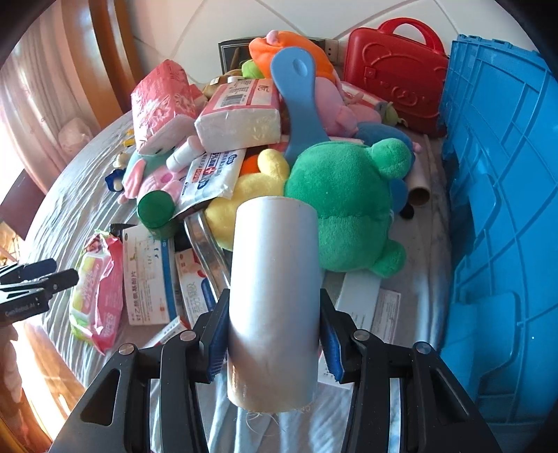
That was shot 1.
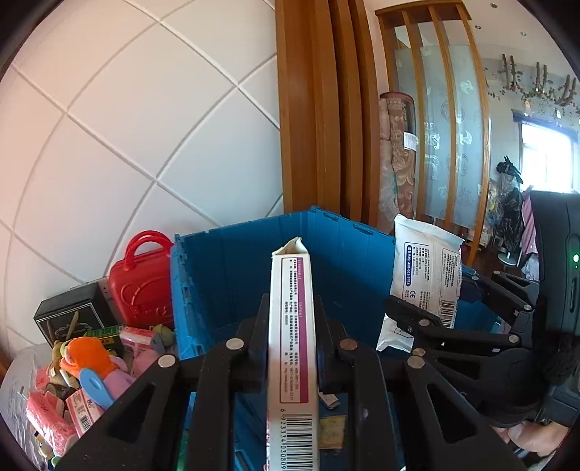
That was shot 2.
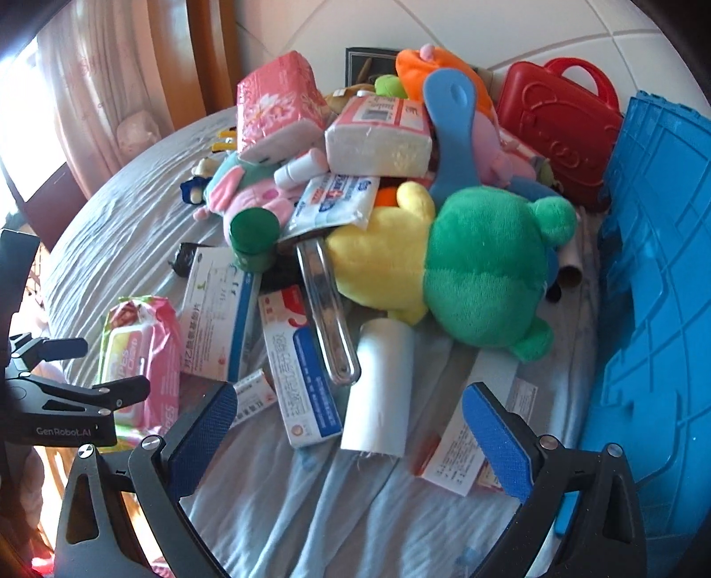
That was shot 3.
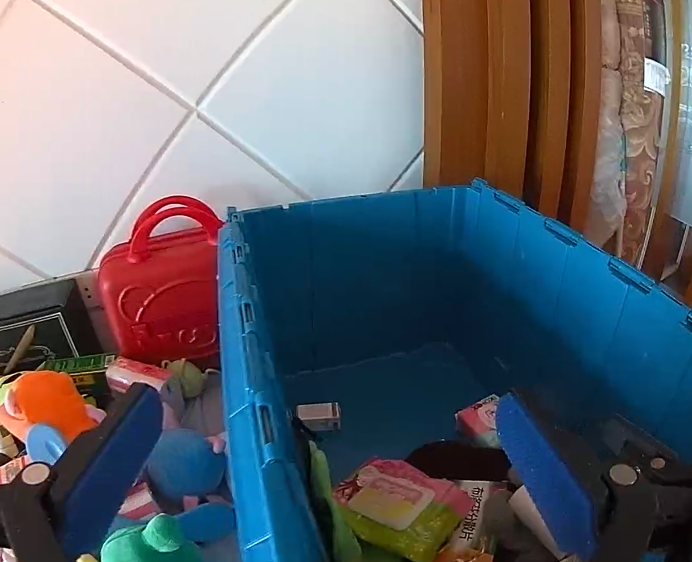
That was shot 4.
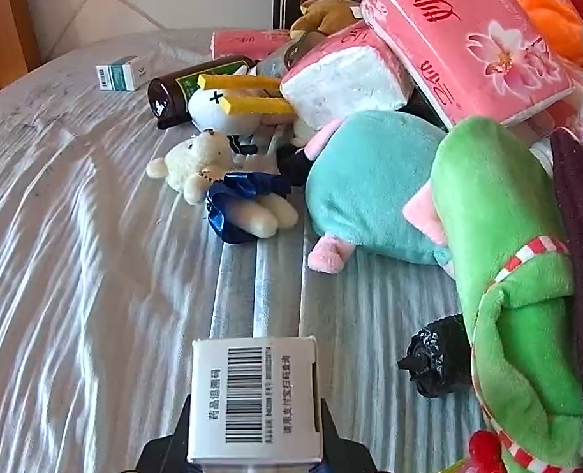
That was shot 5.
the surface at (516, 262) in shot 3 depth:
0.149 m
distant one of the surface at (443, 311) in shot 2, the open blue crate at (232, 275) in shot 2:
the open blue crate at (232, 275) in shot 2
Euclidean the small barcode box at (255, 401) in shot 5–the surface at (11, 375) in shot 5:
0.177 m
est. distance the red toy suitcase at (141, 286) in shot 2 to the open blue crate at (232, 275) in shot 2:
0.252 m
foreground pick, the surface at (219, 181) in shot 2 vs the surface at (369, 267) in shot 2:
the surface at (369, 267) in shot 2
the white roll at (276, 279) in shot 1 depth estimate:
0.088 m
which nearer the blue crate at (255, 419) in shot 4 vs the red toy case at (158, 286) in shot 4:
the blue crate
